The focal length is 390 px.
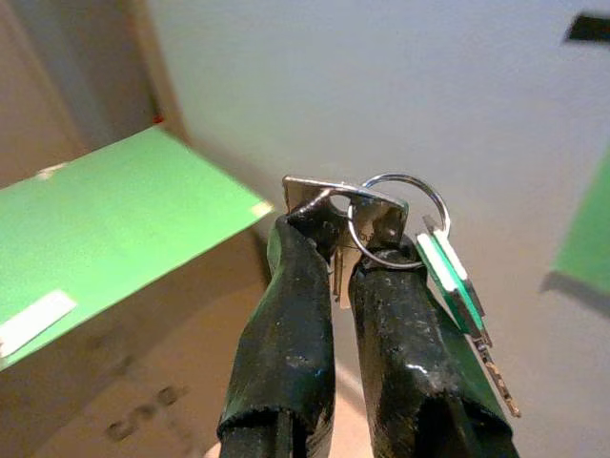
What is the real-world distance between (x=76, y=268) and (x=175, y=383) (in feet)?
0.837

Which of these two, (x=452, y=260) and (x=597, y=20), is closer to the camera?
(x=452, y=260)

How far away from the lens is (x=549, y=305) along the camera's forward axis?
12.65 inches

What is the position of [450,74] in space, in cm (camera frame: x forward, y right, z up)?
(29.5, 11.3, 11.7)

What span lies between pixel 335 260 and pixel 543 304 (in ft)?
1.011

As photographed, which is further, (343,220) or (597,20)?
(597,20)

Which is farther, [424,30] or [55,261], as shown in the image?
[55,261]

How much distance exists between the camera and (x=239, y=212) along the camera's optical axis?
548 millimetres

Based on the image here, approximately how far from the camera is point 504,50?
0.257 metres

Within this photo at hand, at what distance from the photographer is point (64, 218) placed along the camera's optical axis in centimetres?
57.5

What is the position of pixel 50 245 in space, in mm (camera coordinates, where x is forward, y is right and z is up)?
(530, -356, -27)

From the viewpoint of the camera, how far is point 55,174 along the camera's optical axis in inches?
26.91

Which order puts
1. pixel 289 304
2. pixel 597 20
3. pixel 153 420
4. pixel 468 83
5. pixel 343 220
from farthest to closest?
pixel 153 420, pixel 468 83, pixel 597 20, pixel 343 220, pixel 289 304

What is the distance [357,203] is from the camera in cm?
8.7

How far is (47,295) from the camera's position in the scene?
18.21 inches

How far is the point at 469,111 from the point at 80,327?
1.542 feet

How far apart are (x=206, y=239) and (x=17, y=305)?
23.2 centimetres

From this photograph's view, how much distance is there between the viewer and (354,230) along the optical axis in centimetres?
8.7

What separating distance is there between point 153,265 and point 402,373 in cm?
47.5

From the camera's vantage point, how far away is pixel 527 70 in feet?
0.826

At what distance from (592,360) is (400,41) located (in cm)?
30.8

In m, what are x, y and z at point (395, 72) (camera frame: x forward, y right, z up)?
(0.330, 0.078, 0.133)

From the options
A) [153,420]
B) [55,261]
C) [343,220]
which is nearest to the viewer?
[343,220]
